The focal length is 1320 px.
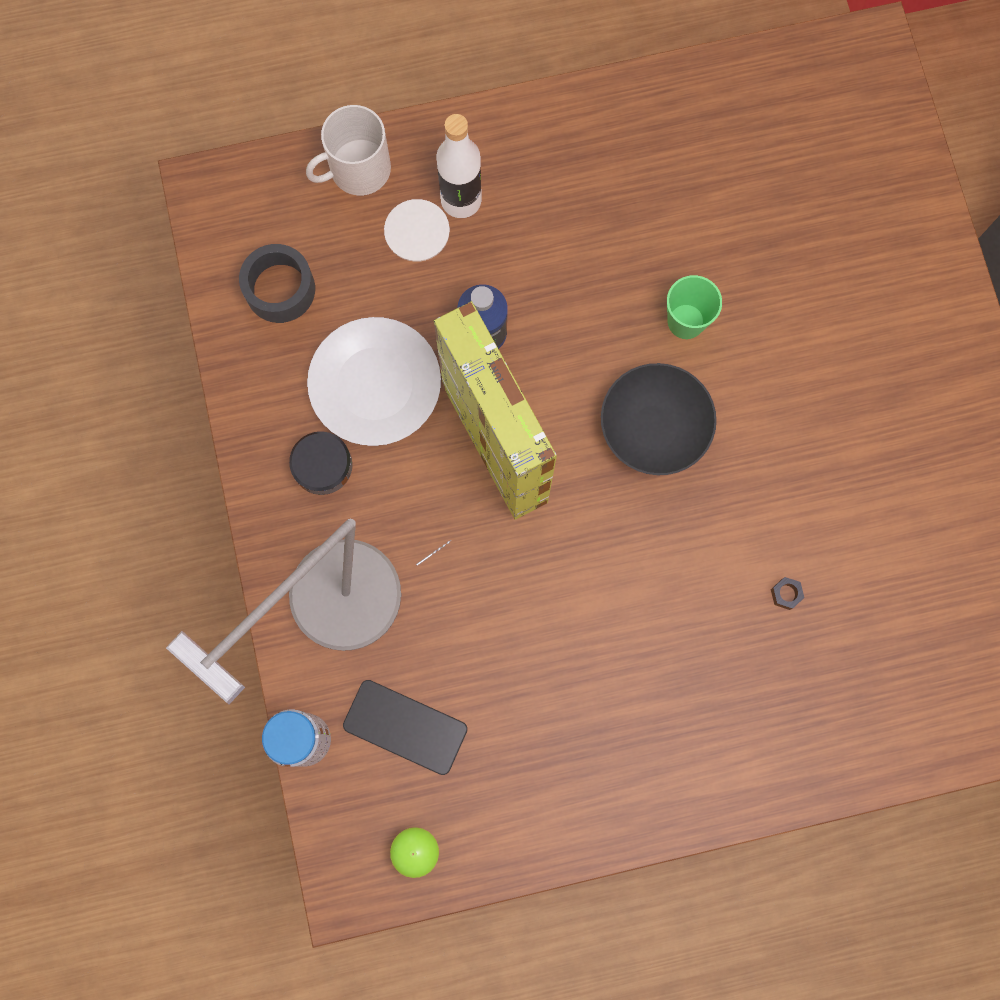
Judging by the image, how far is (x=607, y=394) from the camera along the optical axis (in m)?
1.830

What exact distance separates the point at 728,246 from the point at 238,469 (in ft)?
2.554

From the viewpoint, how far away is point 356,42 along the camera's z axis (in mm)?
2847

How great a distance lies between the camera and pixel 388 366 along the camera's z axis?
6.202ft

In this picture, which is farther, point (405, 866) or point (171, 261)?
point (171, 261)

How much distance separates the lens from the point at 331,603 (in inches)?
71.24

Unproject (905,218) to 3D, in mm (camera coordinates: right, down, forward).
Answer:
(595, -413, 1939)

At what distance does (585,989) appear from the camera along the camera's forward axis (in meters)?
2.468

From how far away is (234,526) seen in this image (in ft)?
6.065

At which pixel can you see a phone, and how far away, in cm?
(405, 727), 178.6 cm

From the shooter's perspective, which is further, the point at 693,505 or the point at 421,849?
the point at 693,505

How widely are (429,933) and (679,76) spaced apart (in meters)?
1.589

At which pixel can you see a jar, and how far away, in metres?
(296, 738), 1.644 metres

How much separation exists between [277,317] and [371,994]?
4.335ft

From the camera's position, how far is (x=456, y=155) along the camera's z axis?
5.804 feet

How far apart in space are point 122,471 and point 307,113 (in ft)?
2.810

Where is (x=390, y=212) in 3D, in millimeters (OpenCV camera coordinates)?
(-161, -421, 1936)

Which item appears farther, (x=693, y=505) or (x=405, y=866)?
(x=693, y=505)

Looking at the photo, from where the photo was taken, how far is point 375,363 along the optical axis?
6.204 feet
